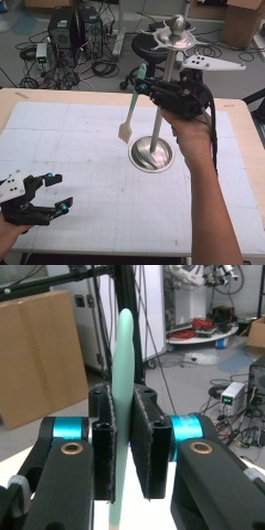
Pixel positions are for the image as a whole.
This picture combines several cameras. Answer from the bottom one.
closer: the spot at pixel column 150, row 461 or the spot at pixel column 239, row 381 = The spot at pixel column 150, row 461
camera range to the spot at pixel column 201, row 322 = 9.6 feet
depth excess of the spot at pixel column 224, row 366 over the spot at pixel column 124, row 523 = 6.8 feet
the spot at pixel column 198, row 399 depth estimate = 6.8 feet
the spot at pixel column 198, row 399 to the spot at pixel column 224, row 366 straight line = 2.1 feet
depth reading for the spot at pixel column 57, row 277 = 3.8 feet
